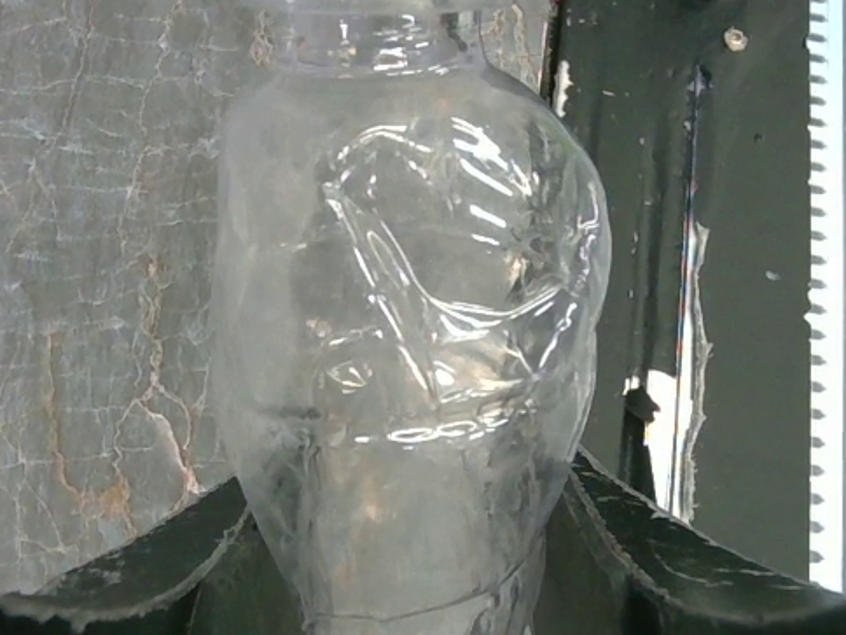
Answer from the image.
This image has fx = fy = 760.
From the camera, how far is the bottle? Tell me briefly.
The range from the camera to the bottle is 3.1 in.

